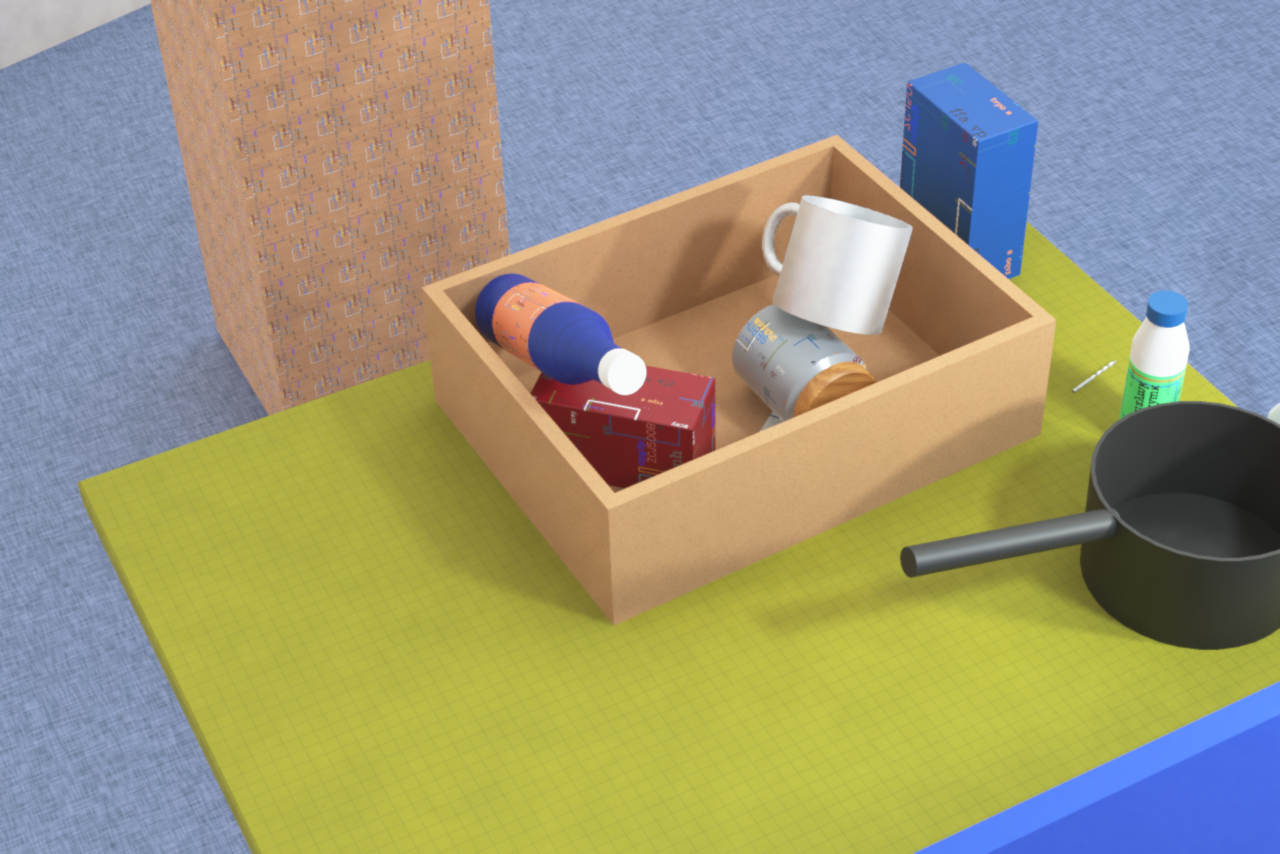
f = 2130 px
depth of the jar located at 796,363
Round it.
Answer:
6 ft
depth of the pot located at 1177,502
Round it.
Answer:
5 ft
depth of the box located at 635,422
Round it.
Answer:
5 ft
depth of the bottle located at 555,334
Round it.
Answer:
5 ft
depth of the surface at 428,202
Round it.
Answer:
10 ft
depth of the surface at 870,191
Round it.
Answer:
6 ft
